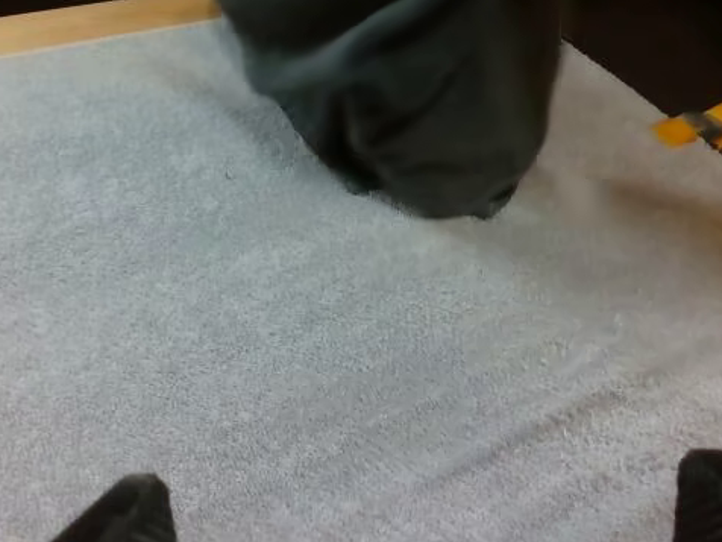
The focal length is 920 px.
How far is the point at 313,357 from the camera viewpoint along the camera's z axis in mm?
416

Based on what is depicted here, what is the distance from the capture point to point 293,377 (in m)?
0.41

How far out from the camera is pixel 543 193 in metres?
0.55

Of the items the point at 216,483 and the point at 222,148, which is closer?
the point at 216,483

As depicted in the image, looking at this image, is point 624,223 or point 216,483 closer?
point 216,483

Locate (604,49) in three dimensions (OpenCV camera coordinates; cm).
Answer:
(19.8, -18.0, 74.7)

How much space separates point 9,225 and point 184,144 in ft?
0.36

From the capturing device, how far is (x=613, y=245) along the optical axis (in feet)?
1.74

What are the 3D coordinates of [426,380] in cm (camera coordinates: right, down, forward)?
(3.0, 5.0, 42.1)

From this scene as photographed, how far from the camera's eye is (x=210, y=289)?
43.3 centimetres

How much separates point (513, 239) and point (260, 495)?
8.75 inches

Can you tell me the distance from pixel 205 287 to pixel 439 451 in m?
0.13

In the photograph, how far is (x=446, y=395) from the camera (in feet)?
1.37

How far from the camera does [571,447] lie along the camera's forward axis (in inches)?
16.20

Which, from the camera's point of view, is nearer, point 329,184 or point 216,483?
point 216,483

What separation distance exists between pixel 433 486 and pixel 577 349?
123mm

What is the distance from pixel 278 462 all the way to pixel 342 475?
1.03 inches

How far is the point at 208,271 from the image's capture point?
1.448ft

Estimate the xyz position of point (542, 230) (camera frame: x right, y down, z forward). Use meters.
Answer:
(0.103, -0.023, 0.523)

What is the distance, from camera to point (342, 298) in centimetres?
44.8

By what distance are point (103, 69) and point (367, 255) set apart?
200 mm
